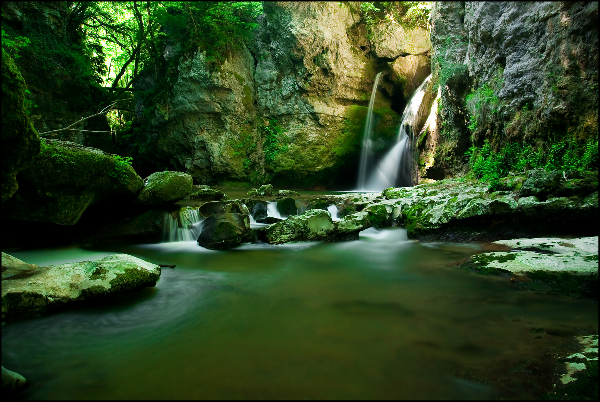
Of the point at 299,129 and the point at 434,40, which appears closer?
the point at 434,40

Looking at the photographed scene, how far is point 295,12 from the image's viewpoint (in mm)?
14031

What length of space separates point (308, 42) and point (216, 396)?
1515 cm

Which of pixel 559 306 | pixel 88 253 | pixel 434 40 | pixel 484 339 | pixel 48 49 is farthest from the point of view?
pixel 48 49

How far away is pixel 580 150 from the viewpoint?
550 cm

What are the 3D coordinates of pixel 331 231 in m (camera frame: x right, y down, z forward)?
(0.64, 0.62, 6.23)

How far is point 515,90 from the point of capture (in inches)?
277

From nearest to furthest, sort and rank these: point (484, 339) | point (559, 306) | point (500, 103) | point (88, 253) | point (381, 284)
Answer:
1. point (484, 339)
2. point (559, 306)
3. point (381, 284)
4. point (88, 253)
5. point (500, 103)

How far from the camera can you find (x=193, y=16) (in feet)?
48.0

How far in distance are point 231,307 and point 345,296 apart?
1248 mm

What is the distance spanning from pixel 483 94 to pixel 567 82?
246cm

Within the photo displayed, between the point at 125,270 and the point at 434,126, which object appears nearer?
the point at 125,270

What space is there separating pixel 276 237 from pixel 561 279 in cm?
426

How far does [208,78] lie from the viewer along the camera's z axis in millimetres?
14539

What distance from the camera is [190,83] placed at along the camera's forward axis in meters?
14.6

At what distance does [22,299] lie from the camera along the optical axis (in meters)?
2.76

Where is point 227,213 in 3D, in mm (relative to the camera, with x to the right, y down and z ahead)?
(-1518, 254, 6391)

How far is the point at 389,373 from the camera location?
2.04 m

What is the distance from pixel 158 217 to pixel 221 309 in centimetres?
396

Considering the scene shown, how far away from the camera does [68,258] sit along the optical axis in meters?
4.80

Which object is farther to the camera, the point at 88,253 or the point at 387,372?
the point at 88,253

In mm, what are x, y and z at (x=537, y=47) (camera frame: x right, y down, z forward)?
(5088, -3287, 6523)

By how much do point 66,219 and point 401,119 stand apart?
46.5ft
